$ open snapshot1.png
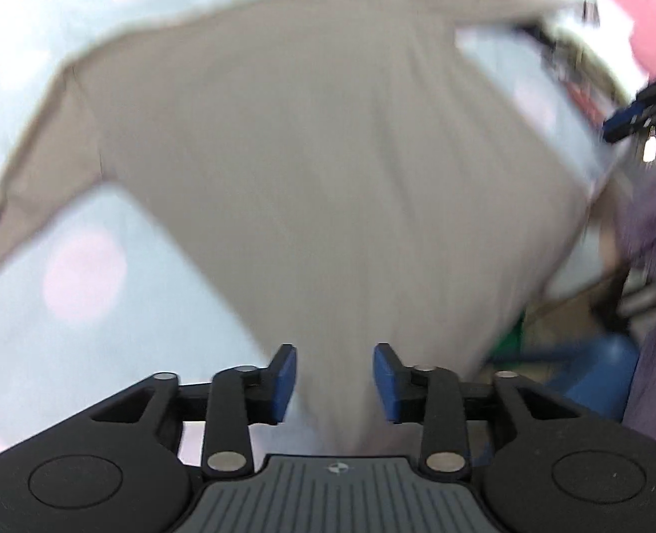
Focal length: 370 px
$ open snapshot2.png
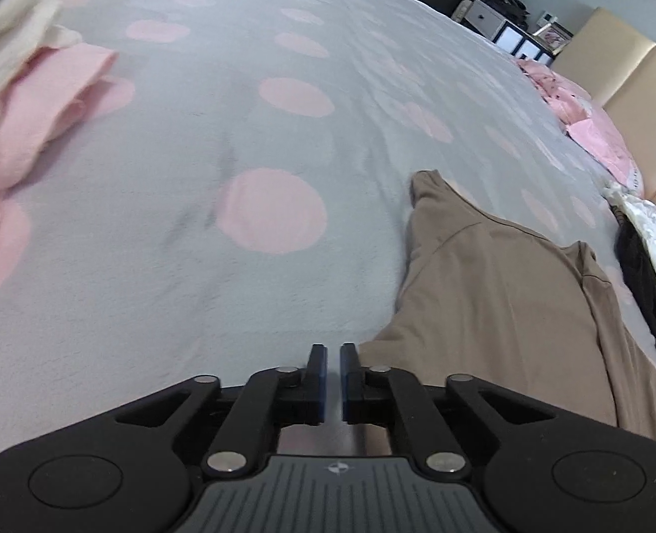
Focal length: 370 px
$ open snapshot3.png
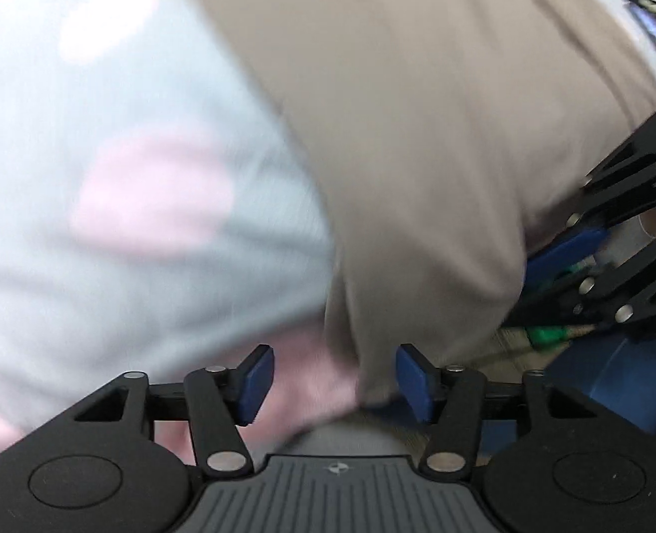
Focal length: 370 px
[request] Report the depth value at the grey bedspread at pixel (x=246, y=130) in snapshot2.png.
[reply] Around 26.9 cm.
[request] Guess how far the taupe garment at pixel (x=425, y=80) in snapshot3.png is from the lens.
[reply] Around 18.2 cm.
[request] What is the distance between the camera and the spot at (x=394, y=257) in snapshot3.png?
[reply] Around 16.7 cm.
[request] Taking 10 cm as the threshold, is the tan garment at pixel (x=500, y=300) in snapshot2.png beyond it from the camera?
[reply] Yes.
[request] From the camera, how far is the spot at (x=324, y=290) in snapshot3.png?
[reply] Around 17.3 cm.
